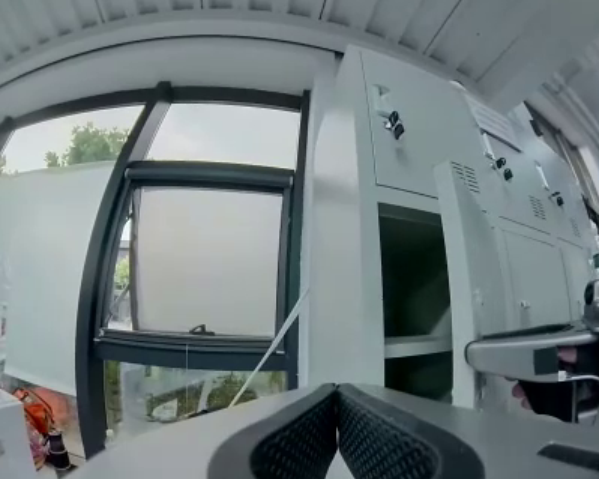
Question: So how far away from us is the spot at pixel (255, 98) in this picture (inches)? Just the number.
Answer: 54.4

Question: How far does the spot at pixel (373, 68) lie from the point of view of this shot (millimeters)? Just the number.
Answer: 458

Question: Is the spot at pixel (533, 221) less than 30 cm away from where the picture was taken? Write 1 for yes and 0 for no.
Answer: 0

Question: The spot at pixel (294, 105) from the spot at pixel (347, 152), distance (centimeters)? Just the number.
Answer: 123.4

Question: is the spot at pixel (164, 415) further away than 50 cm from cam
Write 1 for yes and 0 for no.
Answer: 1

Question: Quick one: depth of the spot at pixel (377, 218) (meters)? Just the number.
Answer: 0.309

